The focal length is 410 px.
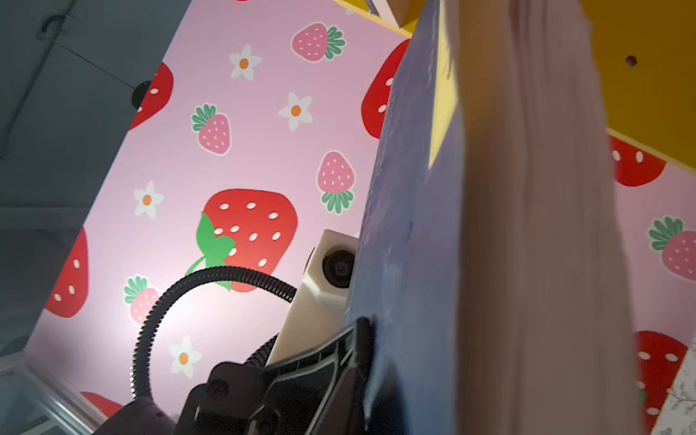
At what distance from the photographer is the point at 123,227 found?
0.81 metres

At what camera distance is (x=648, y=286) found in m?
0.55

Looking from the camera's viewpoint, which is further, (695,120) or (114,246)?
(114,246)

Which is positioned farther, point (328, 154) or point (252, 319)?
point (252, 319)

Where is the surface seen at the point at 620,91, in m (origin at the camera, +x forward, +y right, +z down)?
(0.196, 0.149, -0.064)

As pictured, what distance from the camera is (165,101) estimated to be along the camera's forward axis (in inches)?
30.93

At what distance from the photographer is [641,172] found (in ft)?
1.78

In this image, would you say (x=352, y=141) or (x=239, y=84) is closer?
(x=352, y=141)

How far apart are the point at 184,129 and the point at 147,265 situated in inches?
9.29

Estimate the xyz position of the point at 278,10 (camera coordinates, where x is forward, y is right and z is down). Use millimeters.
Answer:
(719, -123, -353)

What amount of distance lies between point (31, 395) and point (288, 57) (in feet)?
2.33

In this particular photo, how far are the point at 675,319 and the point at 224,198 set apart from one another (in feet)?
2.39

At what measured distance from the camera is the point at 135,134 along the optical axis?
2.641 ft

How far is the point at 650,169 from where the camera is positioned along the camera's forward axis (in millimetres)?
539

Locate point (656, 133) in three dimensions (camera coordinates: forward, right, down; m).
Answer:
(0.192, 0.165, -0.041)

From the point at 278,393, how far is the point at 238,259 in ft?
1.97

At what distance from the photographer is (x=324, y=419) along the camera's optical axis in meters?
0.08

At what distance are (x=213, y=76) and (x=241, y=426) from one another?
0.70m

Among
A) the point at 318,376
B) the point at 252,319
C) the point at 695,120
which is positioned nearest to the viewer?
the point at 318,376

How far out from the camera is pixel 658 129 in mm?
191

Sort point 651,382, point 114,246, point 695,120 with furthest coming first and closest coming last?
point 114,246 → point 651,382 → point 695,120

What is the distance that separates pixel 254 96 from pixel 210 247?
25.9 centimetres

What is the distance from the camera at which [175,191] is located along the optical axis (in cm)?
78.1
